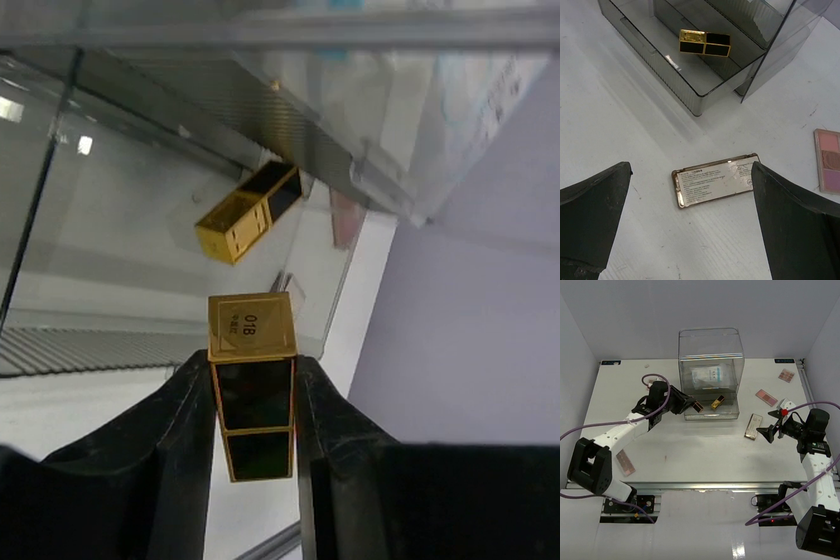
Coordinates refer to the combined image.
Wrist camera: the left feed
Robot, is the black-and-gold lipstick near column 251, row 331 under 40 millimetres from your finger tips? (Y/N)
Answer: Y.
